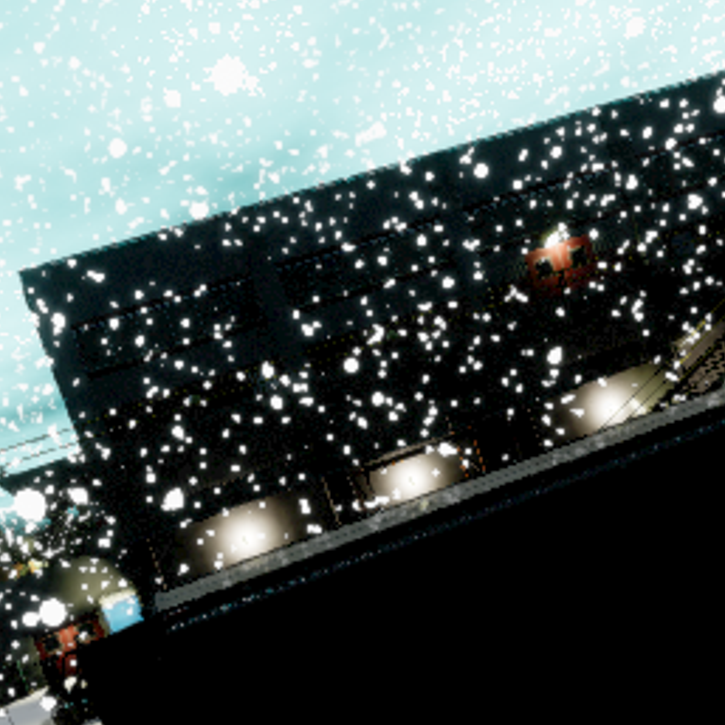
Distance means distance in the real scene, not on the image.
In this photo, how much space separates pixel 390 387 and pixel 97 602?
16367mm

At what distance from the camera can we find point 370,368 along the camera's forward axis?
32.7 m

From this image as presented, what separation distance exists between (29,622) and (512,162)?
33473 millimetres

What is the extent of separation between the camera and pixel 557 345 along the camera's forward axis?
1514 inches

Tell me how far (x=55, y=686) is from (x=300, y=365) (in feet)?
51.2

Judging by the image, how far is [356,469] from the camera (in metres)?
35.1

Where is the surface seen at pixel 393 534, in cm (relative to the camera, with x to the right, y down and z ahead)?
(16, 98, 498)

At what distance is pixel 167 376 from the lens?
33976 mm

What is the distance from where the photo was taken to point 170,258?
35005 mm

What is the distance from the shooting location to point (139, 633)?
6.59 metres

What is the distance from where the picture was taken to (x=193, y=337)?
34.7 meters

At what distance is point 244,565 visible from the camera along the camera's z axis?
6871 millimetres

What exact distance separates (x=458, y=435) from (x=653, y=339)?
409 inches

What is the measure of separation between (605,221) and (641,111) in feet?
16.2

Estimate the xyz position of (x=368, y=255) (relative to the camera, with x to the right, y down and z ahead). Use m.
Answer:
(0.08, -3.77, 37.25)

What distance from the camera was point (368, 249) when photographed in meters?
37.3

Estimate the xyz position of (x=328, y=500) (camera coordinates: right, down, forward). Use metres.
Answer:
(-1.38, 5.45, 34.52)
